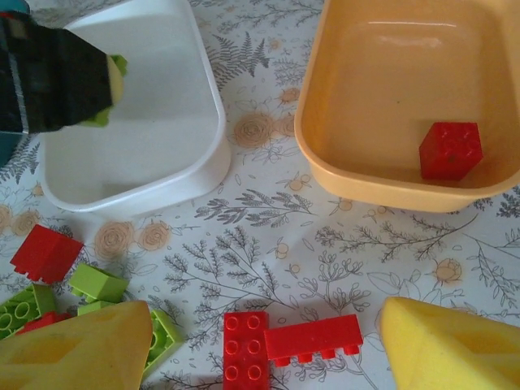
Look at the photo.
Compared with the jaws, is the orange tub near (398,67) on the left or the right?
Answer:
Right
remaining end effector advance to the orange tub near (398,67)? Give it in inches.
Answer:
Approx. 11.0 inches
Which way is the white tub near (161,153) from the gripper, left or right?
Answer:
Left
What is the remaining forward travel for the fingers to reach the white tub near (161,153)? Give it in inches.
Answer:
Approx. 9.8 inches
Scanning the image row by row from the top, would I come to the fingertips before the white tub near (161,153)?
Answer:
No
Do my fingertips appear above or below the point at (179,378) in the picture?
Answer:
Above
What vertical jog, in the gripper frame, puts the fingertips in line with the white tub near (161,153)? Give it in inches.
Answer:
Down: 1.1 inches
